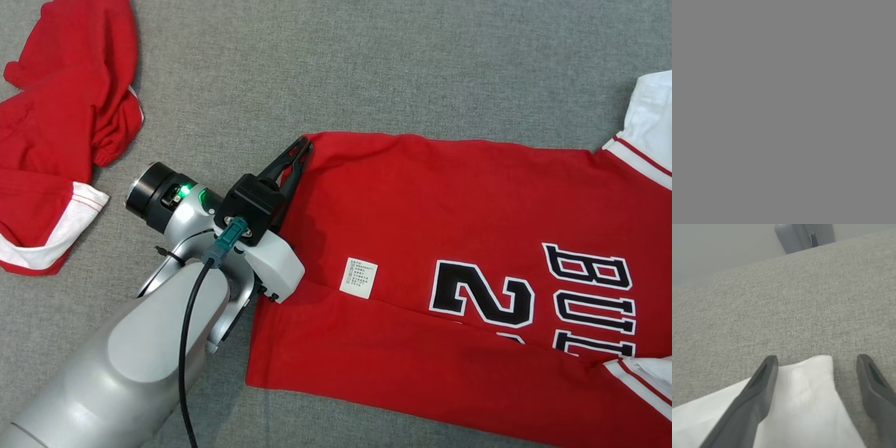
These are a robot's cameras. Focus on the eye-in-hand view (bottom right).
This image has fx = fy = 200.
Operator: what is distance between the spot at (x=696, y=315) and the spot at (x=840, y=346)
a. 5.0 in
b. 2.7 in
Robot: a. 5.0 in
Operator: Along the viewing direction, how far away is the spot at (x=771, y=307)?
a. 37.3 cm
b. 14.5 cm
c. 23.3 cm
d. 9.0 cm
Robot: b. 14.5 cm
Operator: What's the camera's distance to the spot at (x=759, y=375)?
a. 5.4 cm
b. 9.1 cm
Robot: b. 9.1 cm
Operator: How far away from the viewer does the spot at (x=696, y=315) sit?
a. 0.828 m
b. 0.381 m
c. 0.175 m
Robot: c. 0.175 m
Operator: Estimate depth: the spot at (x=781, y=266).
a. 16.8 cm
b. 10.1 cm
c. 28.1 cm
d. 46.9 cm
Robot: a. 16.8 cm
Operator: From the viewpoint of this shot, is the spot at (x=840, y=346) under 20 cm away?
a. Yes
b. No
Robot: a. Yes
